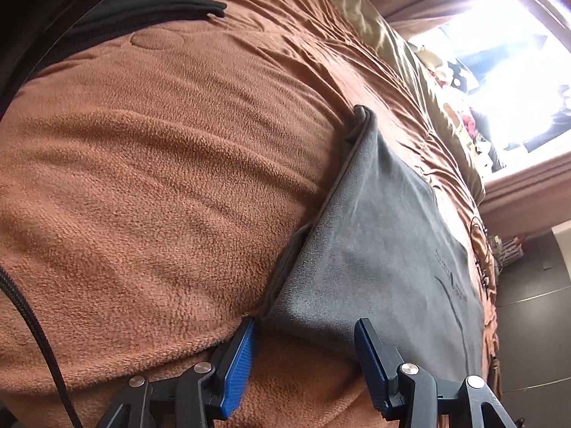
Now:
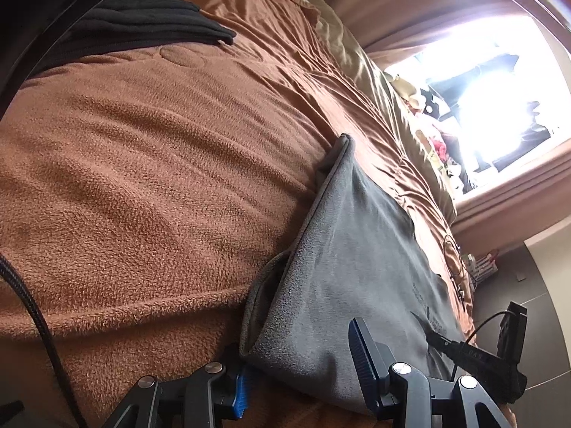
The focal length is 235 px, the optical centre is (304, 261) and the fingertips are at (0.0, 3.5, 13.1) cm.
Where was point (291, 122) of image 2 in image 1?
[292, 96]
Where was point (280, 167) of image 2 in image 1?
[269, 155]
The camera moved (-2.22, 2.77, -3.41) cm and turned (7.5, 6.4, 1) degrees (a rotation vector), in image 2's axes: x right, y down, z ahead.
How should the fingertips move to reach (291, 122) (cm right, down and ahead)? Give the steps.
In image 1: (292, 96)
Lens distortion: noticeable, but triangulation still works here
Corrected for the turn = (292, 96) rotated by (-7.5, -6.4, -1) degrees = (265, 137)
Parallax in x = 265 - 291 = -26 px
Pixels from centre = 265 - 304 = -39 px
Depth = (focal length * move right - pixels from centre * move ahead) / parallax = (235 * (-2.22) - (-39) * (-3.41)) / (-26) = (-521.7 - 132.99) / (-26) = -654.69 / (-26) = 25.2 cm
Right of the camera ~ -1.6 cm
Down from the camera ~ -17.2 cm
From the fingertips = (right, down, depth) - fingertips = (-1.6, -17.2, 25.2) - (0.0, 3.5, 13.1) = (-1.6, -20.7, 12.1) cm
Would the fingertips close on that exact spot? no
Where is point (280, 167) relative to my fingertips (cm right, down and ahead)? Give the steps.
In image 1: (269, 155)
Lens distortion: small
Corrected for the turn = (269, 155) rotated by (-7.5, -6.4, -1) degrees = (242, 189)
Parallax in x = 242 - 280 = -38 px
Pixels from centre = 242 - 304 = -62 px
Depth = (focal length * move right - pixels from centre * move ahead) / parallax = (235 * (-2.22) - (-62) * (-3.41)) / (-38) = (-521.7 - 211.42) / (-38) = -733.12 / (-38) = 19.3 cm
Right of the camera ~ -2.1 cm
Down from the camera ~ -8.3 cm
From the fingertips = (right, down, depth) - fingertips = (-2.1, -8.3, 19.3) - (0.0, 3.5, 13.1) = (-2.1, -11.8, 6.2) cm
Would the fingertips close on that exact spot? no
